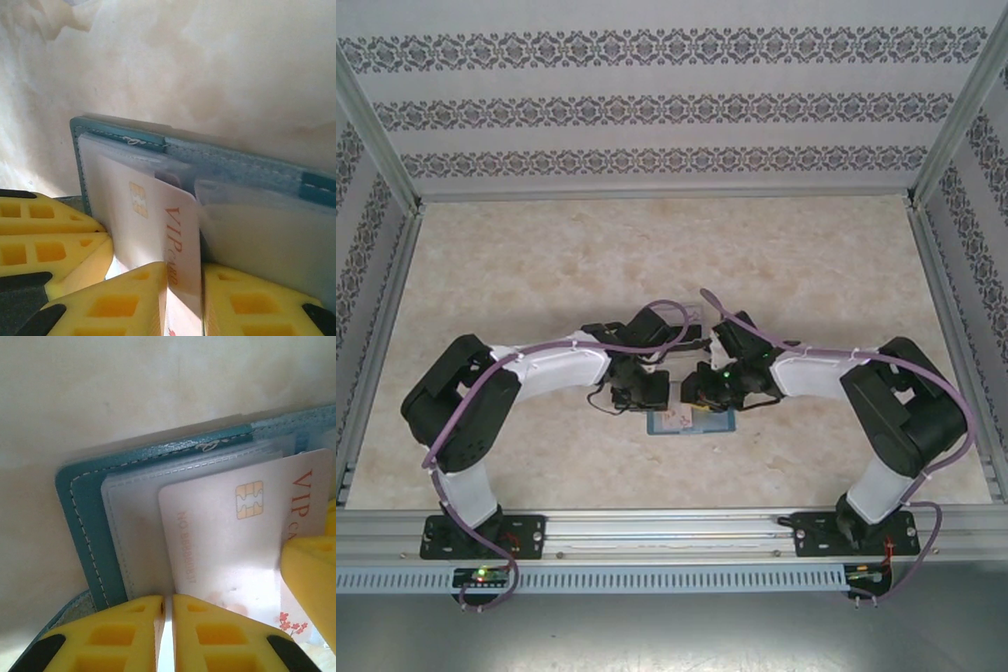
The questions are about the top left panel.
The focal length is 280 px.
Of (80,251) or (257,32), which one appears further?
(80,251)

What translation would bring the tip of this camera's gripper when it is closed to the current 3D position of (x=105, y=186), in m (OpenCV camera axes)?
(-0.030, -0.029, 0.018)

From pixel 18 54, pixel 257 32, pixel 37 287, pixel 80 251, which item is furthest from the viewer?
pixel 18 54

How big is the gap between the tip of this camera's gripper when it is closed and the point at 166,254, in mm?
10

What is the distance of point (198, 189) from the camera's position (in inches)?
3.07

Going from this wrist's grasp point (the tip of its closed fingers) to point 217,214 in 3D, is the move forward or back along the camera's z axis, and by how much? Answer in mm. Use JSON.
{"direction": "back", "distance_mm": 17}

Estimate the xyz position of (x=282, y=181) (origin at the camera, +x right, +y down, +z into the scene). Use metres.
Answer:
(0.026, 0.003, 0.062)

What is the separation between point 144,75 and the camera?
0.088 metres

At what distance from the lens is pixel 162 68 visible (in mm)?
82

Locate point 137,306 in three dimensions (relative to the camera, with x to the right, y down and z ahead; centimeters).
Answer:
(-0.7, 3.2, 6.4)

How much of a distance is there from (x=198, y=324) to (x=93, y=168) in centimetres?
7.0

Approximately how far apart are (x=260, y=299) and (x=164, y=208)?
37 mm

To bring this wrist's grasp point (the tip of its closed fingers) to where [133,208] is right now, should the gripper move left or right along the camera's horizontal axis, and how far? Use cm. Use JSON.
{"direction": "left", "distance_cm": 1.8}

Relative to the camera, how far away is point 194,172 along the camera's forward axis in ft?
0.256

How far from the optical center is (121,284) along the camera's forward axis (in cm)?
7.4

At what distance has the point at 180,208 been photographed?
0.263 feet

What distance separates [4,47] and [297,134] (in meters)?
0.163

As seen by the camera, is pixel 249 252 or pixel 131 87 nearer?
pixel 249 252

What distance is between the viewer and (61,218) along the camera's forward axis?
0.119m

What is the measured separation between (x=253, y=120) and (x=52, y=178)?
0.447 ft

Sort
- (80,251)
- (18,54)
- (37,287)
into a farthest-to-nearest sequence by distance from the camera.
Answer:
(18,54), (80,251), (37,287)

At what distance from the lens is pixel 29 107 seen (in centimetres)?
15.7

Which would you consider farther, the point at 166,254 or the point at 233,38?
the point at 166,254

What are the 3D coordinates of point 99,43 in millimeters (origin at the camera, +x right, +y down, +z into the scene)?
(-24, -44, 98)

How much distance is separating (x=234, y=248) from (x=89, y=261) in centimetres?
5.8

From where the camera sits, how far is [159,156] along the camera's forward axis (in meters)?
0.085
